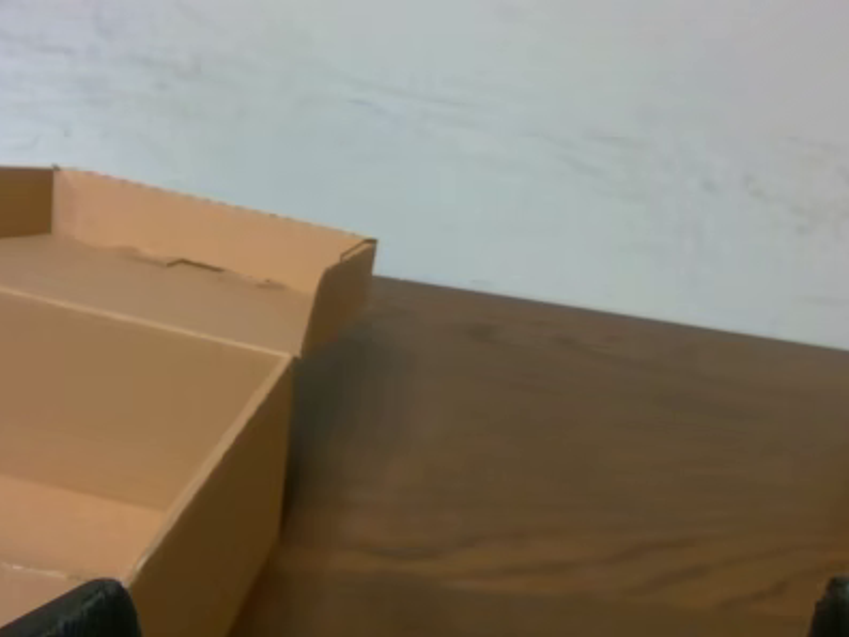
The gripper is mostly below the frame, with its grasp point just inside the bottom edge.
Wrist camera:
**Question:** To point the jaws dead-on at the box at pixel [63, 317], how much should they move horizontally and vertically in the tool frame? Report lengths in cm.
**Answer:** 17.0 left, 2.4 down

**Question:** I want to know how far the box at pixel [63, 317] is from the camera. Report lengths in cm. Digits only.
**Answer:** 28.6

